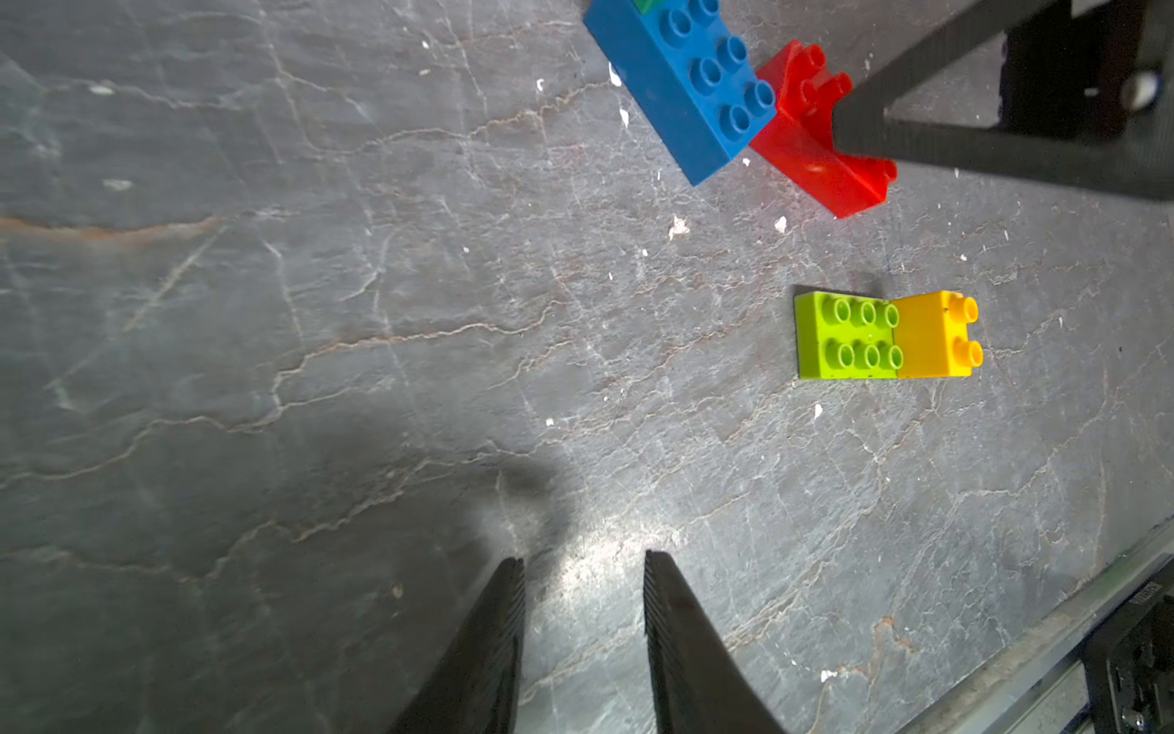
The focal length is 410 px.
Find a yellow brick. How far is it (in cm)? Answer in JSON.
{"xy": [935, 336], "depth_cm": 16.1}
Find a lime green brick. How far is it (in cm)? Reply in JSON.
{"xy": [838, 336], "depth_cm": 15.9}
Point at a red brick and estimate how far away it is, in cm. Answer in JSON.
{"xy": [807, 153], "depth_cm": 16.1}
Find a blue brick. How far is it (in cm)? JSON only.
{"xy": [685, 89], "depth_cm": 12.8}
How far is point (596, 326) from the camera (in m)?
0.126
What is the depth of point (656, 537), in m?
0.128
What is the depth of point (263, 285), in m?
0.092
